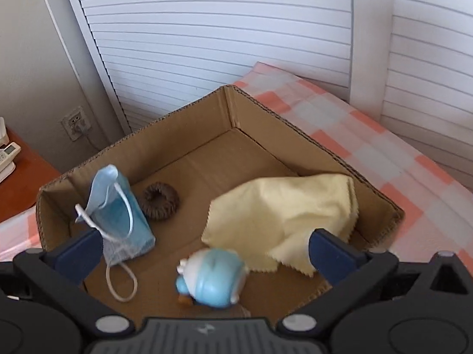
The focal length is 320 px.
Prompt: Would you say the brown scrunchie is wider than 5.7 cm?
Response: nope

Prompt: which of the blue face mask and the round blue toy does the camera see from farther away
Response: Probably the blue face mask.

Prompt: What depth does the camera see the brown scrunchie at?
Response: The camera is 32.7 cm from the brown scrunchie.

